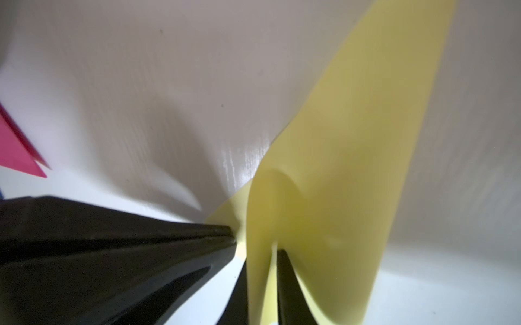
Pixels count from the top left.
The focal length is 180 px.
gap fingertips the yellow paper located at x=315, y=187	49 millimetres
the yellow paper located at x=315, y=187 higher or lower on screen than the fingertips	higher
